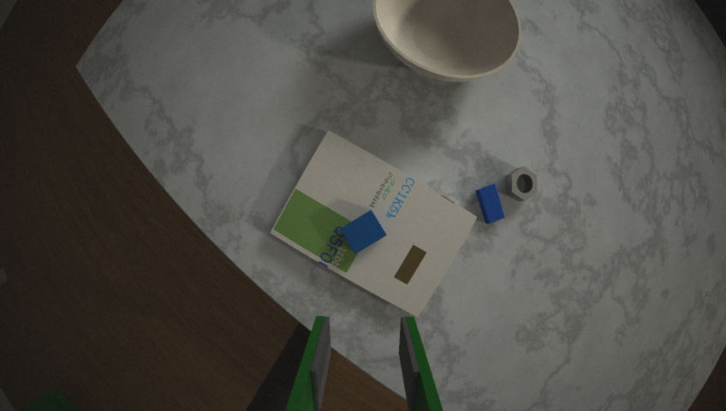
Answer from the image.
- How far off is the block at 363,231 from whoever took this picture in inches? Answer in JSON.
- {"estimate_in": 11.2}
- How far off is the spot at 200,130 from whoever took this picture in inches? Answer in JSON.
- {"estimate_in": 12.5}
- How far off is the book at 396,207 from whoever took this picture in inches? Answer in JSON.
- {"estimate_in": 11.7}
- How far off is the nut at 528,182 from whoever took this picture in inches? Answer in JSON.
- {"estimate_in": 11.9}
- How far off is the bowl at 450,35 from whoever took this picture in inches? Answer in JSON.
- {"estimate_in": 12.1}
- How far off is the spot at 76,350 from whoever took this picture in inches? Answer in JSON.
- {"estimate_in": 43.8}
